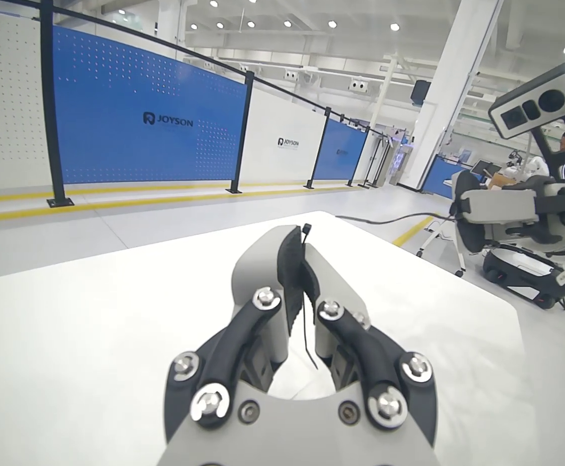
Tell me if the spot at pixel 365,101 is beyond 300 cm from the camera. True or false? True.
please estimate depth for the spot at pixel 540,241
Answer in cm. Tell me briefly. The spot at pixel 540,241 lies at roughly 14.6 cm from the camera.
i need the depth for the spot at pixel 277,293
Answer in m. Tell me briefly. The spot at pixel 277,293 sits 0.085 m from the camera.
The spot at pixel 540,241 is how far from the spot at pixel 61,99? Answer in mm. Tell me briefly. The spot at pixel 61,99 and the spot at pixel 540,241 are 2209 mm apart.
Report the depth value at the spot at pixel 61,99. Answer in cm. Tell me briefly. Measured from the camera, the spot at pixel 61,99 is 148.8 cm away.
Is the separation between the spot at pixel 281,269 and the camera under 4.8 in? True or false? True.
